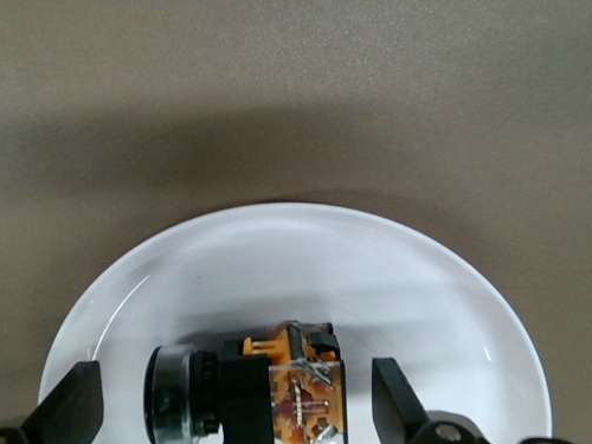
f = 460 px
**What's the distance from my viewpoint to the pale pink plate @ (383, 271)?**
16.6 centimetres.

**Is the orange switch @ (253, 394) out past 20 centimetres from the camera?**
No.

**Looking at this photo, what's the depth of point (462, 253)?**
17.3 centimetres.

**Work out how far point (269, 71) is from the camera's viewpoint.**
15.2 centimetres.

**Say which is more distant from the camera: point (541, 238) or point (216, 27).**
Point (541, 238).

